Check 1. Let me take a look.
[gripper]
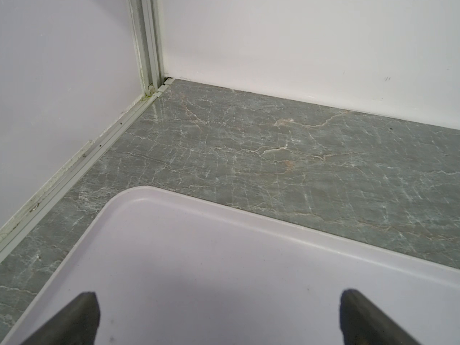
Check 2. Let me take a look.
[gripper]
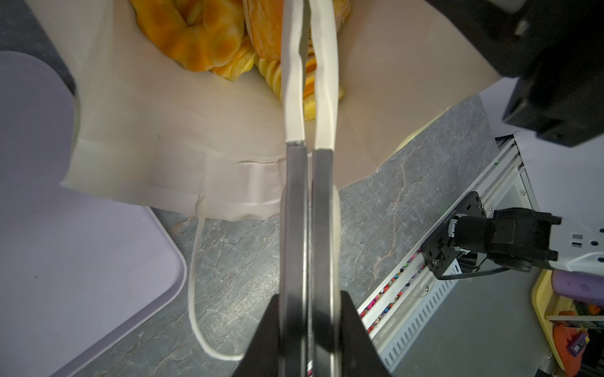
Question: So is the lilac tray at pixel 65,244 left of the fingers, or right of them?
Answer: Left.

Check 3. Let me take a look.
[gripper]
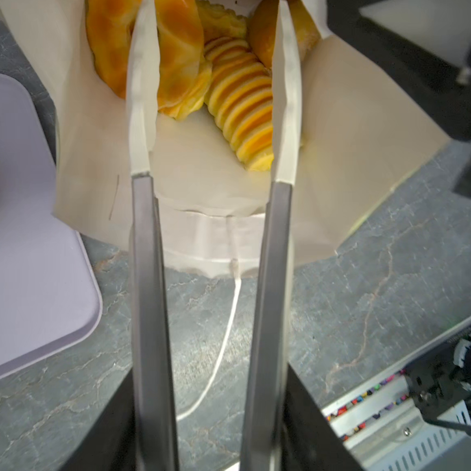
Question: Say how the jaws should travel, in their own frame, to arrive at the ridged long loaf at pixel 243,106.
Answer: Right: 3.7 cm / up: 6.5 cm / forward: 19.6 cm.

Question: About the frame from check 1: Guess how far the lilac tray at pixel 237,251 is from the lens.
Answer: 20.7 cm.

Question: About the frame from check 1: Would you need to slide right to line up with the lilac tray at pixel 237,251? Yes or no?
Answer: Yes.

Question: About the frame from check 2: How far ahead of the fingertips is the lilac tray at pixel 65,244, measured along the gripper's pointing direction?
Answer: 10.4 cm.

